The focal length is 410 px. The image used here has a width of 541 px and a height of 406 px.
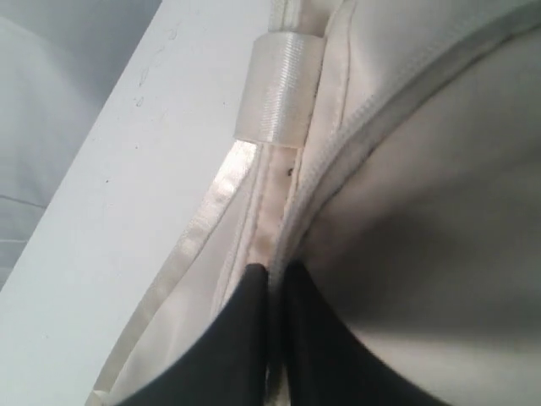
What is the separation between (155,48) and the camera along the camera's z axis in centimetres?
40.8

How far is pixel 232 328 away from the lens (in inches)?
3.26

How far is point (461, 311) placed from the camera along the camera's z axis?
13.1cm

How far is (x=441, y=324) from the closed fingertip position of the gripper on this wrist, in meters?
0.055

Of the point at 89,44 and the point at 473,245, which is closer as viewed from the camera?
the point at 473,245

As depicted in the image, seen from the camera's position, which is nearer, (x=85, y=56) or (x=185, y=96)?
(x=185, y=96)

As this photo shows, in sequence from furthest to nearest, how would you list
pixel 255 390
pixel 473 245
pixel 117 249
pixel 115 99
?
pixel 115 99 > pixel 117 249 > pixel 473 245 > pixel 255 390

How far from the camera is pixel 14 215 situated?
1.560 ft

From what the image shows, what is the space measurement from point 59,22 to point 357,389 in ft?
1.454

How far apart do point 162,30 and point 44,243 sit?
0.783ft

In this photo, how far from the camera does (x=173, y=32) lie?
40.0 cm

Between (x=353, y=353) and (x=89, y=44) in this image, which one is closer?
(x=353, y=353)

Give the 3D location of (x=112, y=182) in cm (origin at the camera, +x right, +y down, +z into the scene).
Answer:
(-14.4, -0.2, 38.3)

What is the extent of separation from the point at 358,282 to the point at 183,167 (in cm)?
23.1

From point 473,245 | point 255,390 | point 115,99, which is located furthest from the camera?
point 115,99

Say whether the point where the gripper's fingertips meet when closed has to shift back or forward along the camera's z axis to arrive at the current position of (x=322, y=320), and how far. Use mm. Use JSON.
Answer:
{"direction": "back", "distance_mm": 34}

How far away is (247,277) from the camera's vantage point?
0.348ft

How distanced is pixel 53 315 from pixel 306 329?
0.365 metres

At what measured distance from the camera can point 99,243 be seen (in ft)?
1.210

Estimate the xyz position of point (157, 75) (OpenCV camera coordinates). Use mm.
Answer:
(-105, -102, 393)

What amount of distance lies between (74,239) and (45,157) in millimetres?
134

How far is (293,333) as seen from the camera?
83 mm

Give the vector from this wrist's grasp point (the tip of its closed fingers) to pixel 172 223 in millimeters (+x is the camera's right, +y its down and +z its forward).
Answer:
(-78, -1, 207)

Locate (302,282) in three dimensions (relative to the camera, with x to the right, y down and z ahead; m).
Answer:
(0.008, 0.024, 0.102)

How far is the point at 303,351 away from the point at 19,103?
0.443m

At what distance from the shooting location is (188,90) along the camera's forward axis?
0.363 m

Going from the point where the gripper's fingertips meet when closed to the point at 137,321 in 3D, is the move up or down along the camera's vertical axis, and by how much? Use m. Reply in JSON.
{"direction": "down", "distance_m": 0.064}
